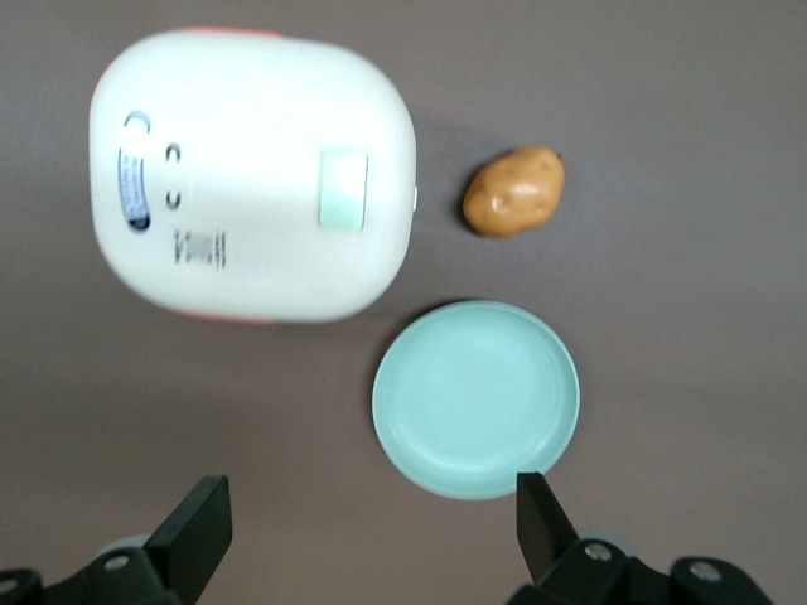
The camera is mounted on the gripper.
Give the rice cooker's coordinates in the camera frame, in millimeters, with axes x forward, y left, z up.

(265, 85, 68)

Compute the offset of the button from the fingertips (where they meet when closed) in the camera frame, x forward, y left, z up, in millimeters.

(112, 28, 115)

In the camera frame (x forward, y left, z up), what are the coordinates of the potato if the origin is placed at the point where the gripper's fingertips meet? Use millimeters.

(242, -96, 143)

